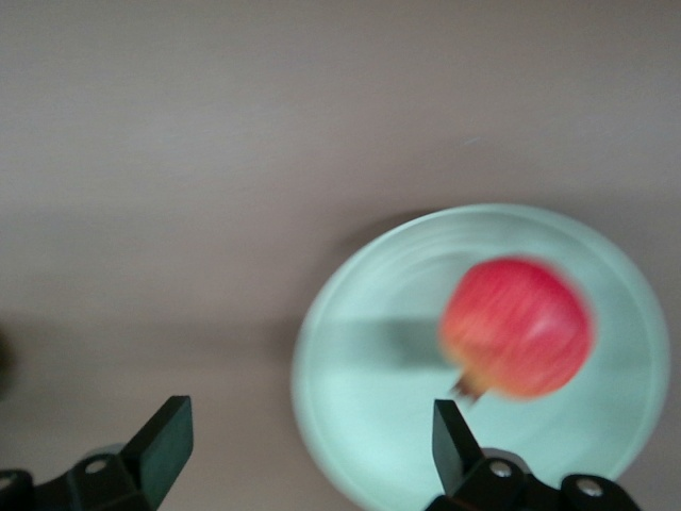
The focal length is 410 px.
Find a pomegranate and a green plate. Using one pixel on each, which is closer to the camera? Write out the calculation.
Pomegranate: pixel (518, 326), depth ≈ 20.5 cm
Green plate: pixel (362, 425), depth ≈ 28.8 cm
Depths: 20.5 < 28.8
Closer to the camera: pomegranate
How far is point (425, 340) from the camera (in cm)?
27.9
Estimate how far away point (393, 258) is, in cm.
26.2
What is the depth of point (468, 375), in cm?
23.2
